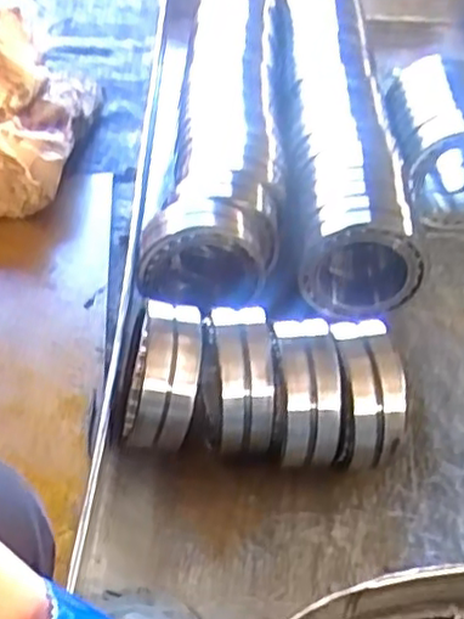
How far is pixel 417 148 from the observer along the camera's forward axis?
112.4 cm

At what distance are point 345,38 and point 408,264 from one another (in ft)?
1.720

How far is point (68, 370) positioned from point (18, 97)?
69.7cm

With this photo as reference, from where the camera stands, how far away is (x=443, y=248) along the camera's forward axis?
1.139 metres

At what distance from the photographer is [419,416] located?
901 mm

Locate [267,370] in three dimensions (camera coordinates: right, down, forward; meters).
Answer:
(0.038, 0.066, 0.795)

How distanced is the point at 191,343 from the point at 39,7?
63.64 inches

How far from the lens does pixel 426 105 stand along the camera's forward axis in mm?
1157

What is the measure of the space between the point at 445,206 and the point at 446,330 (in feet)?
1.008

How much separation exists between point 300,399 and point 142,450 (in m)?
0.190

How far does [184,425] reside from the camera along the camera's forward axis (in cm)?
78.9

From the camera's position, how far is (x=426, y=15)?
1627 mm

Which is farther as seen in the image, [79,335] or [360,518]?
[79,335]

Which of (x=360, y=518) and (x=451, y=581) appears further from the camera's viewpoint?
(x=360, y=518)

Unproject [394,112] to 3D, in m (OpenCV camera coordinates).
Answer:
(0.247, -0.300, 1.206)

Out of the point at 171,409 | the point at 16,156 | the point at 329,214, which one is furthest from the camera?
the point at 16,156

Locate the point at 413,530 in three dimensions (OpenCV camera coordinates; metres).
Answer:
(0.194, 0.238, 0.796)

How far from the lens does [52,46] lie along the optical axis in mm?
1925

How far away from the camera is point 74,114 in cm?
155.1

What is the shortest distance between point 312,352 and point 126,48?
1.356 meters

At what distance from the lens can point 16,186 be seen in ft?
4.227

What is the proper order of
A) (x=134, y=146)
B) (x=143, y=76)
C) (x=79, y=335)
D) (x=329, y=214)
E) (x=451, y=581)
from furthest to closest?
(x=143, y=76)
(x=134, y=146)
(x=79, y=335)
(x=329, y=214)
(x=451, y=581)

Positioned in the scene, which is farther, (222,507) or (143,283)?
(143,283)
